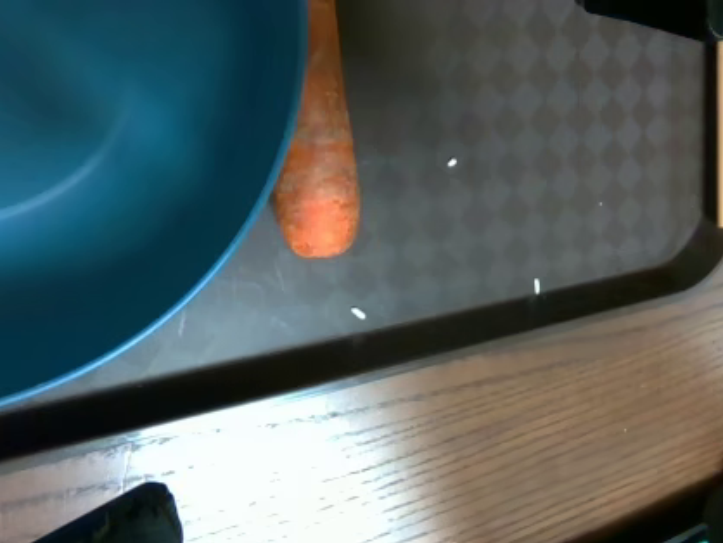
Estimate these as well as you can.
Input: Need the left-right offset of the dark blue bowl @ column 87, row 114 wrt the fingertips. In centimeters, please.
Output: 11 cm to the left
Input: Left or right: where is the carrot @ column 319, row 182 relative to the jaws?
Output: left
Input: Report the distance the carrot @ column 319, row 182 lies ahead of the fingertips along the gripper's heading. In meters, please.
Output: 0.10 m
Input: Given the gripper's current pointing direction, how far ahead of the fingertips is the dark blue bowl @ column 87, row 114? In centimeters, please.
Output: 11 cm
